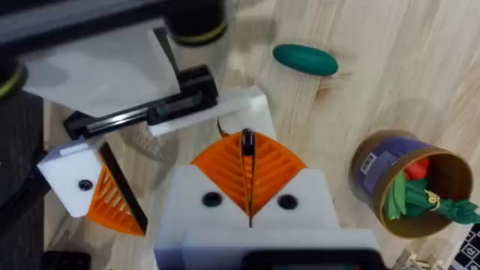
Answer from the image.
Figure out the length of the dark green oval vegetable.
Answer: roughly 9.0 cm
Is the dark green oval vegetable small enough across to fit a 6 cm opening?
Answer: yes
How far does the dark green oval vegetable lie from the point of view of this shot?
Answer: roughly 35.0 cm
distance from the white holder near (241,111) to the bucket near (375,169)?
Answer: roughly 26.9 cm
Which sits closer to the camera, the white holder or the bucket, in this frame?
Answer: the white holder
